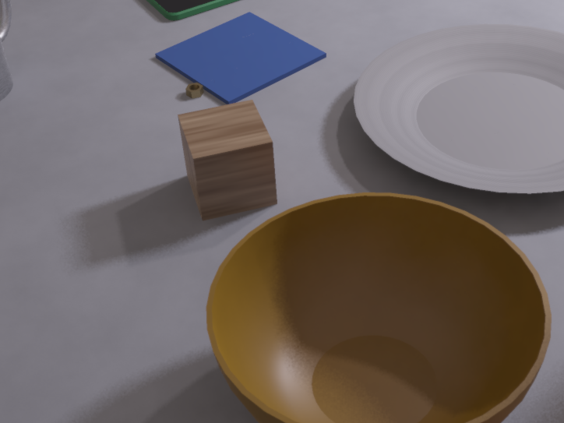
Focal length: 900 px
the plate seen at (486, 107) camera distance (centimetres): 70.7
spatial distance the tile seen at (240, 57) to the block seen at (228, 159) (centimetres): 21.0
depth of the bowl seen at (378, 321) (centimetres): 53.8
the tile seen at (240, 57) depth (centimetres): 78.5
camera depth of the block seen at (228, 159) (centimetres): 60.0
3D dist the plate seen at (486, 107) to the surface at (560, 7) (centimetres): 19.0
